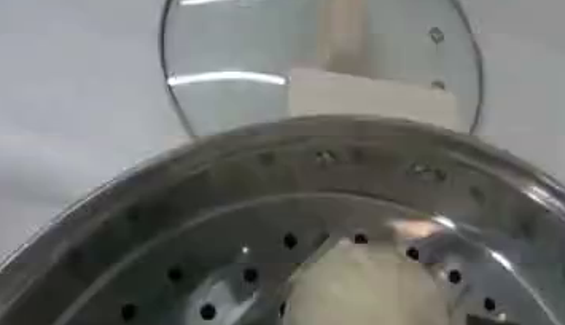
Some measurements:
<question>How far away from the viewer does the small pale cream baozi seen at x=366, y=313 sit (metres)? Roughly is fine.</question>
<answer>0.19</answer>
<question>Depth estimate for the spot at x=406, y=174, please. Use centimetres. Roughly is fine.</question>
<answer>22</answer>
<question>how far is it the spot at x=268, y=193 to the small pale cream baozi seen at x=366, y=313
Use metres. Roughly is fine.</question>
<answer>0.08</answer>
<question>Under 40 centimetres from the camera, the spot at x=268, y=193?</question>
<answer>Yes.</answer>
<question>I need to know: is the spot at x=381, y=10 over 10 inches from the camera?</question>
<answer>Yes.</answer>
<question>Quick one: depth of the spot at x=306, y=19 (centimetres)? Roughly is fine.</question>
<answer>47</answer>
